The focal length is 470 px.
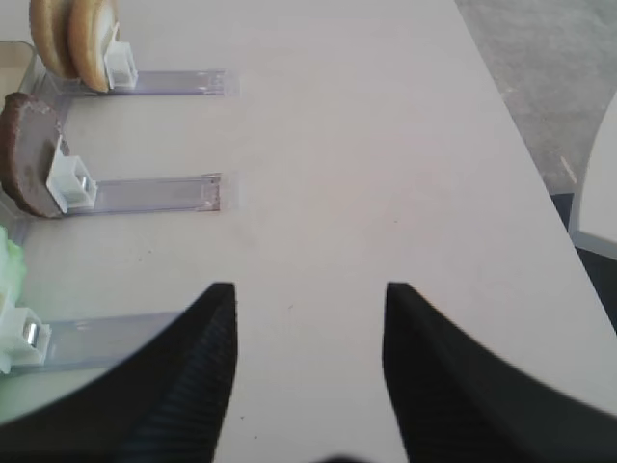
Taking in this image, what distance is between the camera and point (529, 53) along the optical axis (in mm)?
1988

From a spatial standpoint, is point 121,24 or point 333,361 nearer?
point 333,361

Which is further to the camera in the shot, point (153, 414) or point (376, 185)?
point (376, 185)

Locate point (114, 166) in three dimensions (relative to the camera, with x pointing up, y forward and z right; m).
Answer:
(0.044, 0.415, -0.173)

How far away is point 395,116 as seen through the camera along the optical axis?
474mm

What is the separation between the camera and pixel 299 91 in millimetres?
491

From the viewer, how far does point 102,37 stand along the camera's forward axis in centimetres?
42.1

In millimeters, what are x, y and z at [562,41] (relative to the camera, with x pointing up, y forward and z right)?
(757, 2057, 1088)

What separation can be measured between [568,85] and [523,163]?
5.601 ft

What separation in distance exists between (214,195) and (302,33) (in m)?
0.258

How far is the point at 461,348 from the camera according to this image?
3.36 inches

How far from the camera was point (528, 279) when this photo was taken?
368 millimetres

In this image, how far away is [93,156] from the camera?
0.421 metres

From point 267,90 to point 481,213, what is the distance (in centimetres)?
24.5

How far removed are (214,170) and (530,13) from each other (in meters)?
2.255

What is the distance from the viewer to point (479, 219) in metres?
0.401

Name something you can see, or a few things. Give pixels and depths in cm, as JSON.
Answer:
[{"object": "rack", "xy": [107, 333], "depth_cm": 32.5}, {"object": "spare lettuce", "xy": [12, 258], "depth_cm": 30.4}]

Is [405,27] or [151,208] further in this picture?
[405,27]
